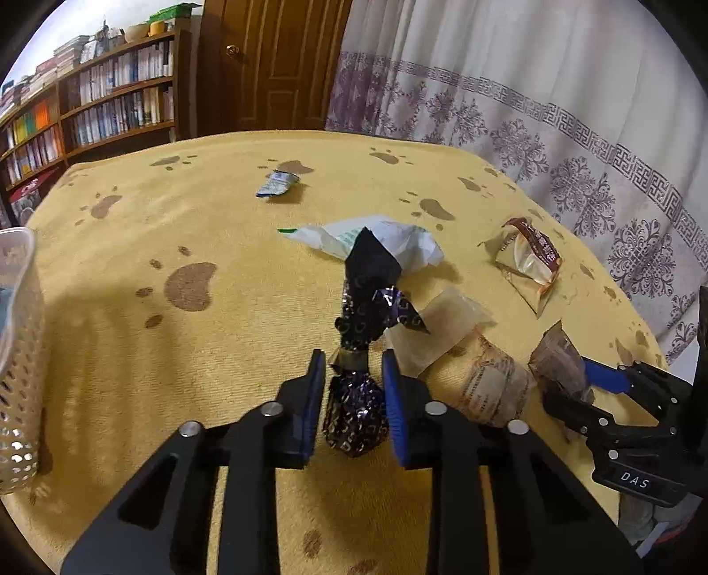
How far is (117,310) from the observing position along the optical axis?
0.13 meters

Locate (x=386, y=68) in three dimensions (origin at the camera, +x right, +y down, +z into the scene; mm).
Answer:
(159, -997, 920)

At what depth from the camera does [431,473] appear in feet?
0.35

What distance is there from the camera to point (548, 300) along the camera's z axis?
0.703 ft

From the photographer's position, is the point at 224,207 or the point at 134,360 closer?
the point at 134,360

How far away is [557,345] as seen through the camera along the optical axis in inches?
5.92

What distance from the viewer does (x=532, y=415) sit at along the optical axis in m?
0.13

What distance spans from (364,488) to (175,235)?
0.695 ft

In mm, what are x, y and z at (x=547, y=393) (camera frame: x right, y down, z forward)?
(132, 70, 138)

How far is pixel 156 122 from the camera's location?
0.94 meters

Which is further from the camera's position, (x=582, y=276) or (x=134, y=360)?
(x=582, y=276)

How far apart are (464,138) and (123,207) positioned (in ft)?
2.46

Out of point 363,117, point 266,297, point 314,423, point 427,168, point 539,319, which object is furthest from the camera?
point 363,117

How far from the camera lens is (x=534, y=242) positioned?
193 millimetres

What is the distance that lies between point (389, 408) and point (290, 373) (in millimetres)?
61

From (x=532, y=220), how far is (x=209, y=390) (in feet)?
1.44

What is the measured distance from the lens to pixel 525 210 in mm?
357

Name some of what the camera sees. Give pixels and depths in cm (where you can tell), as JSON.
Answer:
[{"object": "yellow paw-print cloth", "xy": [221, 247], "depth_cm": 18.1}, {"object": "dark purple foil candy", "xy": [354, 416], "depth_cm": 10.2}, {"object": "white perforated basket", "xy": [17, 354]}]
